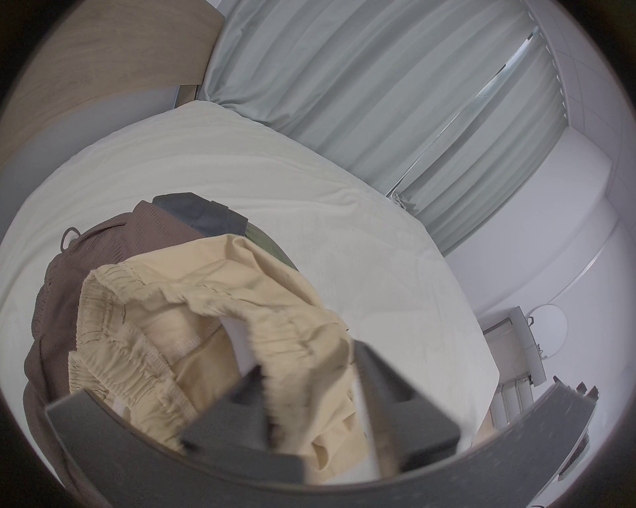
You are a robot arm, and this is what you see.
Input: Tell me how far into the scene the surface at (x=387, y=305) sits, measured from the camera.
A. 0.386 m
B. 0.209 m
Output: A. 0.386 m
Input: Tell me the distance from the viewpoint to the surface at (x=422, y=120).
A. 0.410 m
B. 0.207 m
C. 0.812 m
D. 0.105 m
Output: C. 0.812 m
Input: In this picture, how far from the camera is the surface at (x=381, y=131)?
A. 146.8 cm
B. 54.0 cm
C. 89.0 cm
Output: C. 89.0 cm
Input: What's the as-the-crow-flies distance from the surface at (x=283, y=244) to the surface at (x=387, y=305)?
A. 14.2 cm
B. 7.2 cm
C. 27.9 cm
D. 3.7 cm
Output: C. 27.9 cm
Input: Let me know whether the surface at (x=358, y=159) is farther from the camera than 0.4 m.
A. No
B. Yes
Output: B. Yes
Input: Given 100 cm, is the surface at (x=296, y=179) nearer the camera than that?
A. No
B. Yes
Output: B. Yes
